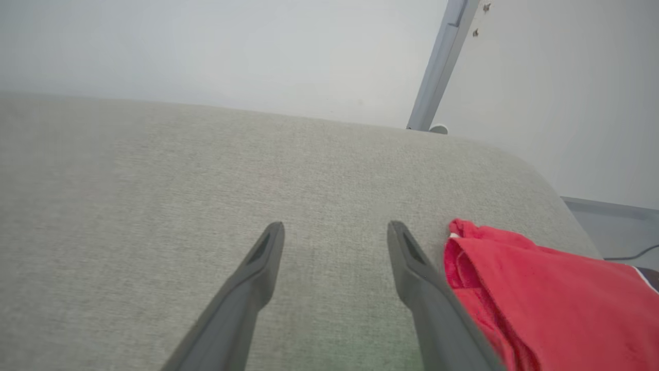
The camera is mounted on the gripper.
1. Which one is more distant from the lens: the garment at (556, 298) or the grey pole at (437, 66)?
the grey pole
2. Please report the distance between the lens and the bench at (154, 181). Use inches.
8.8 in
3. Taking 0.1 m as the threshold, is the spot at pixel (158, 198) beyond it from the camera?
yes
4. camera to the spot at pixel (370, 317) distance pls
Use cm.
16.1 cm
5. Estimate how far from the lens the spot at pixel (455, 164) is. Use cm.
31.5 cm
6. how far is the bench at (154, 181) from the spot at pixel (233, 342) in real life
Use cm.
21.5 cm
